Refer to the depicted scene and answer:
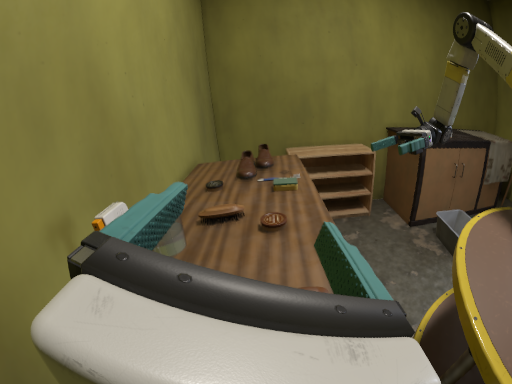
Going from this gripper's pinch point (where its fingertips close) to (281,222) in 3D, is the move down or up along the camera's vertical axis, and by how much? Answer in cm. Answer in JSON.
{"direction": "down", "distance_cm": 6.6}

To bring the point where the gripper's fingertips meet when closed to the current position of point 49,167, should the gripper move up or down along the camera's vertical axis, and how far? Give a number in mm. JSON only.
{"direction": "up", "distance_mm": 71}

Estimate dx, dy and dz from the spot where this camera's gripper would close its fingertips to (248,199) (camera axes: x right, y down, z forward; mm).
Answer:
(-26, 8, 698)

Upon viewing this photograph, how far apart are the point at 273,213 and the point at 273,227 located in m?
0.072

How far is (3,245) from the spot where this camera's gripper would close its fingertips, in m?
0.434

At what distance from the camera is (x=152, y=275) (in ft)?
0.197

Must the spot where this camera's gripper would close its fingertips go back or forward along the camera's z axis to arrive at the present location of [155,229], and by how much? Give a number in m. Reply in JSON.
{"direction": "back", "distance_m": 0.063}

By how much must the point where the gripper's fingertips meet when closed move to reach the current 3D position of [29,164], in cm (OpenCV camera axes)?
(-43.4, -7.3, 12.0)

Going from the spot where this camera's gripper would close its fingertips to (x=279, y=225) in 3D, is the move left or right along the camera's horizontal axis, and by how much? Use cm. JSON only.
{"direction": "right", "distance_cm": 6.7}

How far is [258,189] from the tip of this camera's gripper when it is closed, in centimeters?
77.8

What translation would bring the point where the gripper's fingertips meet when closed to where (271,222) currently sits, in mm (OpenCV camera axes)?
(46, 67, 483)

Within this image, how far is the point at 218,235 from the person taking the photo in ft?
2.210

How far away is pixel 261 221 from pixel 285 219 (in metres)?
0.069

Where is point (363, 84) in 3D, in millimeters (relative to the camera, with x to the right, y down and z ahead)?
(993, -993, 1879)

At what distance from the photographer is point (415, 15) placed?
5.007ft

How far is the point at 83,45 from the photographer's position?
1.390ft

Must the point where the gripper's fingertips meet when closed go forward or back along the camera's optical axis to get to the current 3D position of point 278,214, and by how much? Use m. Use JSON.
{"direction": "forward", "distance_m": 0.522}

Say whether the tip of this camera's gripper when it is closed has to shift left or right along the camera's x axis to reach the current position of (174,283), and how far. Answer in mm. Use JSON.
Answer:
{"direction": "left", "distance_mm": 21}

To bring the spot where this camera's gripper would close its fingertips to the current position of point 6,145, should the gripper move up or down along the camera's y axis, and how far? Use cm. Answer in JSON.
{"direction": "up", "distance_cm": 10.2}

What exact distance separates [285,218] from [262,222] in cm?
6.8
